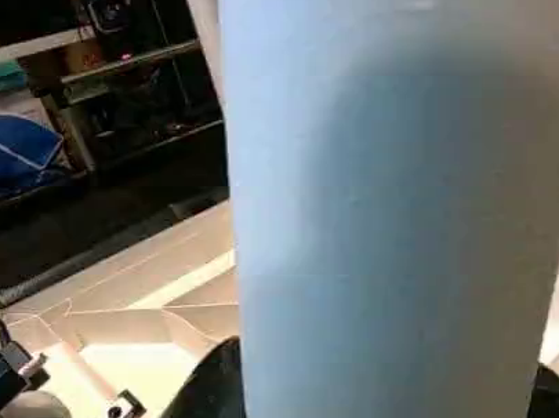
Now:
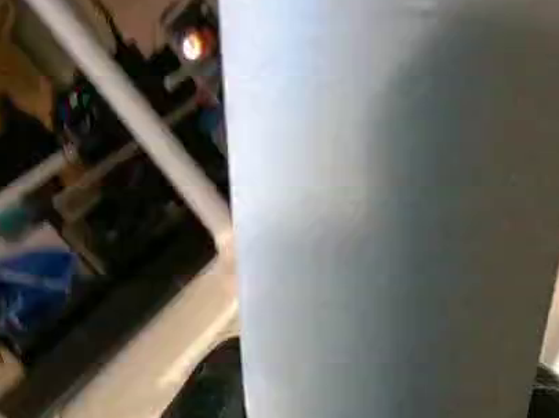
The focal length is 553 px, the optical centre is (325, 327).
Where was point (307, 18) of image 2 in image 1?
moved
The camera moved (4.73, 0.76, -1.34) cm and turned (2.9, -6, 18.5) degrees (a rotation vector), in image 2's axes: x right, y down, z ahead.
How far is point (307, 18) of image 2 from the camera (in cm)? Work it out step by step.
Match in image 1: it moved, so can't triangulate
Depth: about 4.3 cm
